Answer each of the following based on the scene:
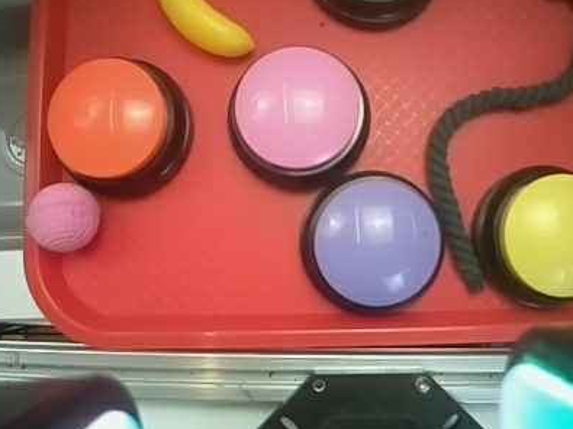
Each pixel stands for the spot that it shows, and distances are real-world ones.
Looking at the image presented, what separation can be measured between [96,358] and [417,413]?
0.194 meters

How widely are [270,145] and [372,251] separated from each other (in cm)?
8.2

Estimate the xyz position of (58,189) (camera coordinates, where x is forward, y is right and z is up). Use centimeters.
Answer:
(28.1, -13.1, 1.5)

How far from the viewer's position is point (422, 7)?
30.2cm

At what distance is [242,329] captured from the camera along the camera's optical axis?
0.286 meters

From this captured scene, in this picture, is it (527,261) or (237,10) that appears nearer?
(527,261)

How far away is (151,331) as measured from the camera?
0.287 metres

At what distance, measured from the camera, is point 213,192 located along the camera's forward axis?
301 mm

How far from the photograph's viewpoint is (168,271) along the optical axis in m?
0.297

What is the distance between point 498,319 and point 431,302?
0.139 ft

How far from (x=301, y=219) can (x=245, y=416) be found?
12.4 cm

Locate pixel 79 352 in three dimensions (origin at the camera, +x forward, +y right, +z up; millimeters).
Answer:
(296, -128, -85)

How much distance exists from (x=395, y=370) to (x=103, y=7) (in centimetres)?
29.6

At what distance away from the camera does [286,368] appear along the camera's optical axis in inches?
11.23

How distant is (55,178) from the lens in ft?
1.001

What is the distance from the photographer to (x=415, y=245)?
0.260 meters

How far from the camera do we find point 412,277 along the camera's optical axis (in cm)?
26.0

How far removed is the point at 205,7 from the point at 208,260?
15.3 cm

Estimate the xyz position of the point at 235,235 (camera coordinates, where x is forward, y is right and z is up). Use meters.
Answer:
(0.297, -0.031, -0.013)

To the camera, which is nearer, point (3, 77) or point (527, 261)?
point (527, 261)
